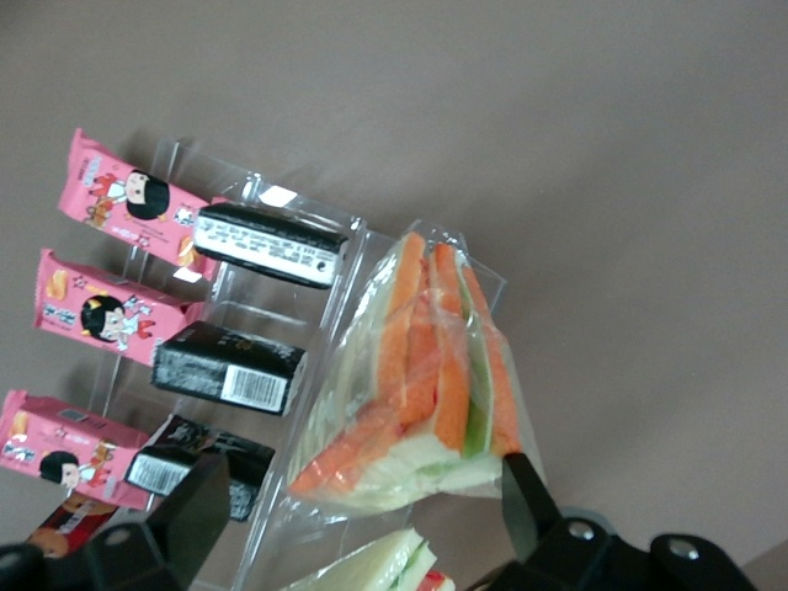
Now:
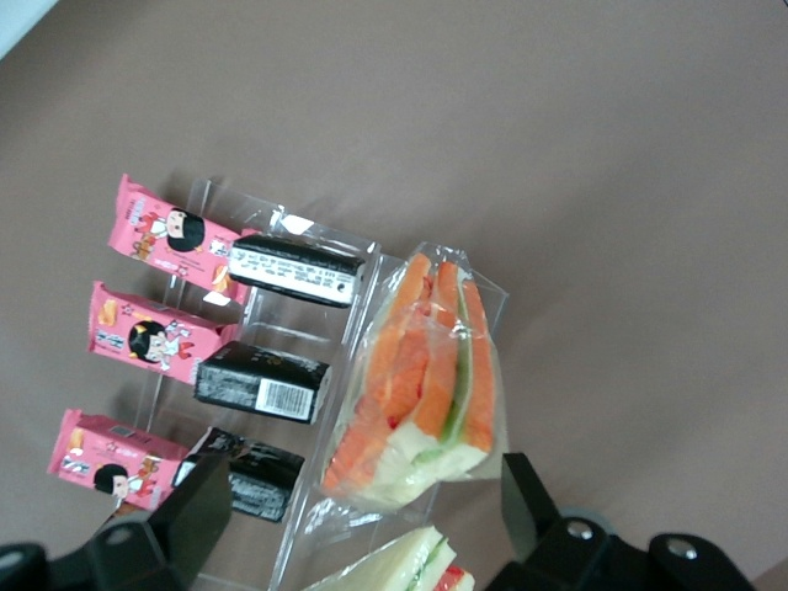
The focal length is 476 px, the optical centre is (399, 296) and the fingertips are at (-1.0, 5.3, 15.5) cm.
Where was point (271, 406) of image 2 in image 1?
[239, 396]
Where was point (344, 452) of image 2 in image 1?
[329, 457]
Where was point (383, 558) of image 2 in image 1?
[359, 563]
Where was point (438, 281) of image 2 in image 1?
[437, 265]
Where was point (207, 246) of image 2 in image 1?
[172, 215]
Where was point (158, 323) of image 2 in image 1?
[114, 298]
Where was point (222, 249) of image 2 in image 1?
[188, 218]
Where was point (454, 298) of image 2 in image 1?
[456, 286]
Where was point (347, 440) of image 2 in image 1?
[337, 445]
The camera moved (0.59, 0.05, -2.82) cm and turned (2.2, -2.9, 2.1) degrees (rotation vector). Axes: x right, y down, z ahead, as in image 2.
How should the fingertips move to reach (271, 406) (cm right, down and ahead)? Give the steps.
Match in image 1: (239, 396)
Lens distortion: small
Without the rotation = (239, 396) rotated by (-2.2, 2.9, -2.1) degrees = (268, 419)
Disparity in y = 419 − 406 = 13 px
Pixels from centre = 419 − 296 = 123 px
Depth = (focal length × move down − pixels from centre × move ahead) ÷ disparity = (476 × 0.05 − 123 × (-2.82)) ÷ 13 = (23.8 − (-346.86)) ÷ 13 = 370.66 ÷ 13 = 28.5 cm
Right of the camera = (x − centre x) × depth ÷ focal length = (271 − 399) × 28.5 ÷ 476 = -7.7 cm
Down from the camera = (y − centre y) × depth ÷ focal length = (406 − 296) × 28.5 ÷ 476 = 6.6 cm
Offset = (right, down, depth) − fingertips = (-7.7, 6.6, 28.5) − (-1.0, 5.3, 15.5) = (-6.7, 1.3, 13.0) cm
Between the fingers? no
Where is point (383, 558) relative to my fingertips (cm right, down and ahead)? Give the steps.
Match in image 1: (359, 563)
Lens distortion: small
Without the rotation = (359, 563) rotated by (-2.2, 2.9, -2.1) degrees = (393, 588)
Disparity in y = 588 − 558 = 30 px
Pixels from centre = 588 − 296 = 292 px
Depth = (focal length × move down − pixels from centre × move ahead) ÷ disparity = (476 × 0.05 − 292 × (-2.82)) ÷ 30 = (23.8 − (-823.44)) ÷ 30 = 847.24 ÷ 30 = 28.2 cm
Right of the camera ≈ -1.0 cm
Down from the camera ≈ 15.7 cm
Offset = (right, down, depth) − fingertips = (-1.0, 15.7, 28.2) − (-1.0, 5.3, 15.5) = (0.0, 10.4, 12.7) cm
Between the fingers? no
